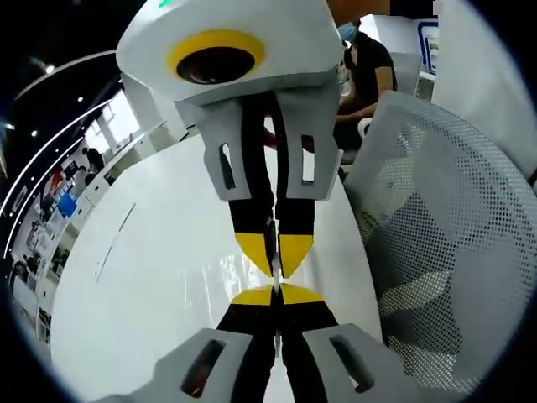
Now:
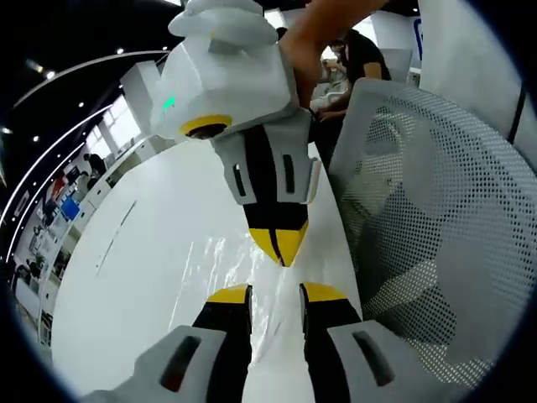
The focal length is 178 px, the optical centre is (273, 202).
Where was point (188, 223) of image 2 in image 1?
[194, 233]
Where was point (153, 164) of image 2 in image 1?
[153, 163]
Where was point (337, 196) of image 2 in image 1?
[351, 208]
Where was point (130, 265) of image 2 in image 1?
[131, 275]
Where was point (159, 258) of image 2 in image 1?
[163, 270]
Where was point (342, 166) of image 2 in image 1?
[358, 178]
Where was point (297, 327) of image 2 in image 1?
hidden
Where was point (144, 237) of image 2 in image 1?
[146, 245]
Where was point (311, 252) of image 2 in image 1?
[330, 270]
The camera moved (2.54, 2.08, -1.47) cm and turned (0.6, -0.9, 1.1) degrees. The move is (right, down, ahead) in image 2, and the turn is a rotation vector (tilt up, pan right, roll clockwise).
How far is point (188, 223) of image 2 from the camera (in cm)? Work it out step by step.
Match in image 1: (194, 233)
Lens distortion: too large to triangulate
Depth by eye: about 30.3 cm
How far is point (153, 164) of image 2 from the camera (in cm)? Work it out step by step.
Match in image 1: (153, 163)
Lens distortion: too large to triangulate
Depth by eye: about 73.2 cm
